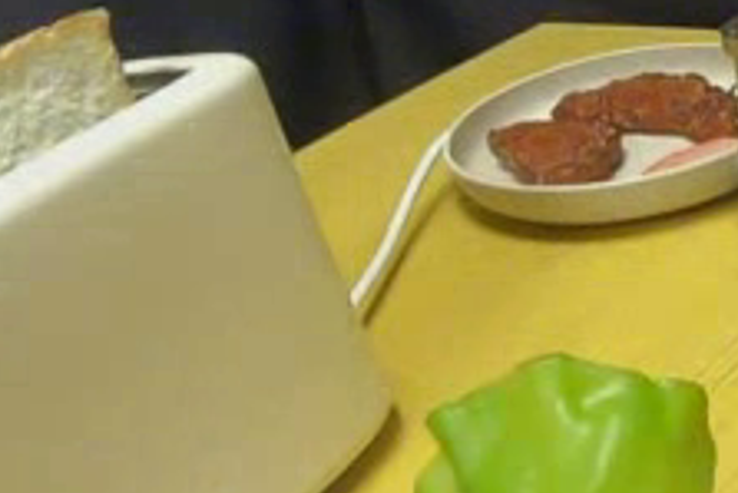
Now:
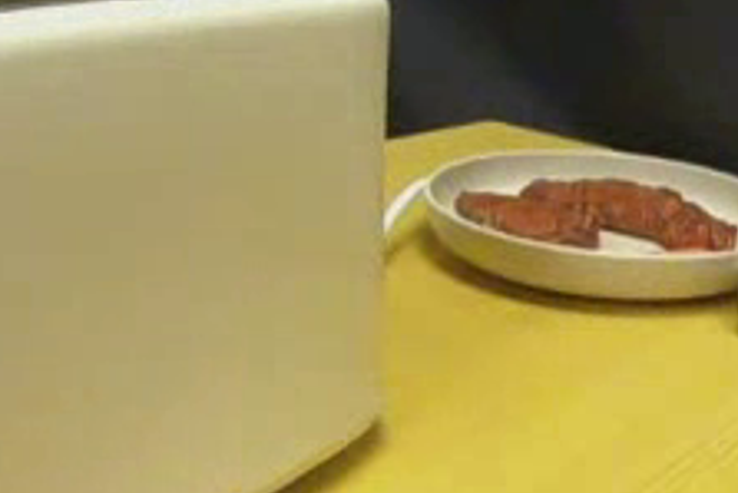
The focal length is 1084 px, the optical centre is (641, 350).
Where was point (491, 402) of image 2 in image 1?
[513, 356]
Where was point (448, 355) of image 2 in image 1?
[473, 314]
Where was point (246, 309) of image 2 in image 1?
[218, 372]
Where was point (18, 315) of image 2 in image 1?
[11, 450]
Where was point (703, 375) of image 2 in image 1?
[717, 284]
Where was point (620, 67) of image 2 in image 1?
out of view
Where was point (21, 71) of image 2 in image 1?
out of view
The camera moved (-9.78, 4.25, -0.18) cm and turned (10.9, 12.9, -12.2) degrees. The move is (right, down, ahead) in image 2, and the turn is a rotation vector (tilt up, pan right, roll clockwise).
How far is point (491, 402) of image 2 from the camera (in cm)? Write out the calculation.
Match in image 1: (513, 356)
Lens distortion: small
Without the rotation = (513, 356) rotated by (-10.9, -12.9, 12.2) degrees = (230, 513)
Shift in x = 230 - 491 = -261 px
Pixels from centre = 230 - 641 = -411 px
Depth = (focal length * move right - pixels from centre * move ahead) / shift = (1084 * (-9.78) - (-411) * (-0.18)) / (-261) = (-10601.52 - 73.98) / (-261) = -10675.5 / (-261) = 40.9 cm
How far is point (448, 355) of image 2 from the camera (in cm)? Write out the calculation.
Match in image 1: (473, 314)
Lens distortion: small
Without the rotation = (473, 314) rotated by (-10.9, -12.9, 12.2) degrees = (198, 460)
Shift in x = 198 - 448 = -250 px
Pixels from centre = 198 - 641 = -443 px
Depth = (focal length * move right - pixels from centre * move ahead) / shift = (1084 * (-9.78) - (-443) * (-0.18)) / (-250) = (-10601.52 - 79.74) / (-250) = -10681.26 / (-250) = 42.7 cm
